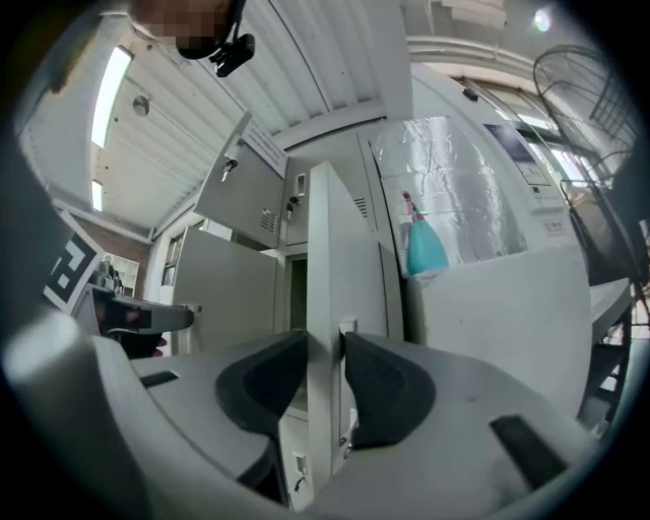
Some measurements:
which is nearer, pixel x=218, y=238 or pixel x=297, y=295 pixel x=218, y=238
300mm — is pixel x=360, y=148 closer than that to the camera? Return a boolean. false
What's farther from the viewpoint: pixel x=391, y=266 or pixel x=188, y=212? pixel x=188, y=212
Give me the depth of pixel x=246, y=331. about 314mm
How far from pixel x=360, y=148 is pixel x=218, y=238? about 504mm
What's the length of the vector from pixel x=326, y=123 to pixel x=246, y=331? about 1634mm
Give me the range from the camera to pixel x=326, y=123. about 1140mm
